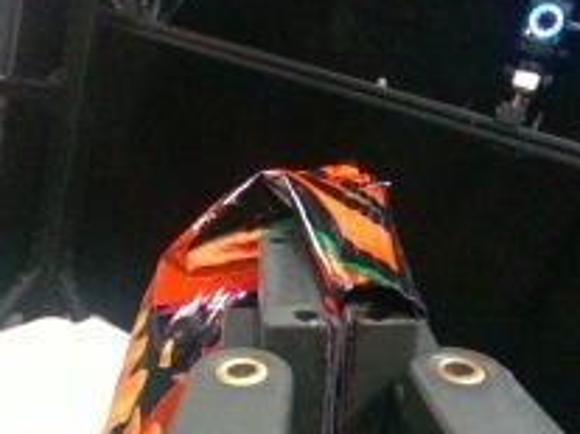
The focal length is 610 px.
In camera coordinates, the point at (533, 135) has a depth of 1170mm.
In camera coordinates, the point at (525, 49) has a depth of 1185mm.
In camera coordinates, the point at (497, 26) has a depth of 1244mm.
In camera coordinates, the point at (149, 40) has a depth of 1476mm.
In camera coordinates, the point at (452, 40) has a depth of 1276mm.
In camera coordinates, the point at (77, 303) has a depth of 1627mm.
